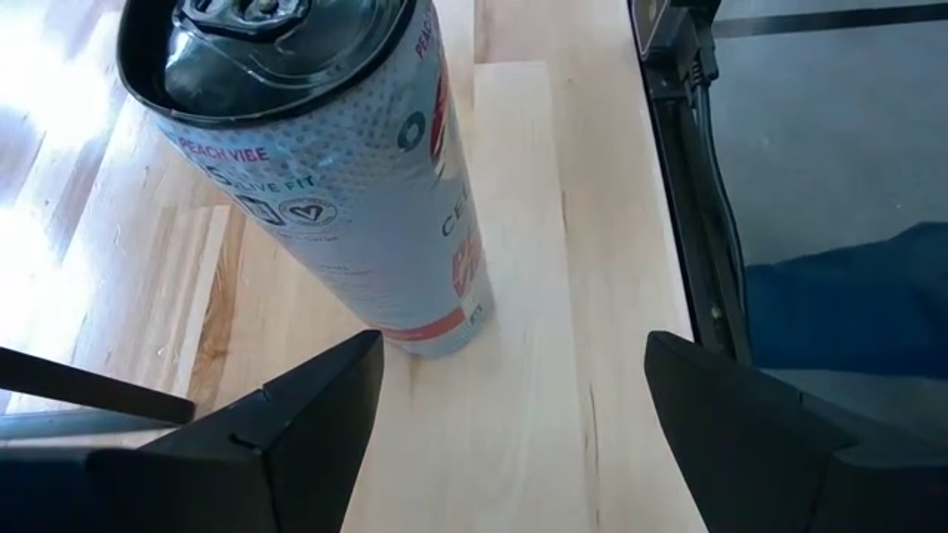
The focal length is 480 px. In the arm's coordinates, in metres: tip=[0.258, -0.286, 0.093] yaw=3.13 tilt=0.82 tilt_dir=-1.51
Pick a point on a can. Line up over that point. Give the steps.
Can: pixel (294, 91)
Spot straight below the gripper: (519, 425)
Offset right in the image ≈ -0.035 m
Offset up in the image ≈ 0.029 m
Image right, in the arm's axes = (cos(yaw), sin(yaw)) = (cos(3.13), sin(3.13)) = (-1.000, 0.012)
Image up, in the arm's axes = (-sin(yaw), cos(yaw)) = (-0.012, -1.000)
Move = offset right × image right + offset up × image up = -0.035 × (-1.000, 0.012) + 0.029 × (-0.012, -1.000) = (0.035, -0.029) m
Target = tip + move = (0.258, -0.286) + (0.035, -0.029) = (0.293, -0.315) m
Distance to move = √(0.035² + (-0.029)²) = 0.045 m
Already lined up (within 0.02 m)? 0.045 ≥ 0.02, so no
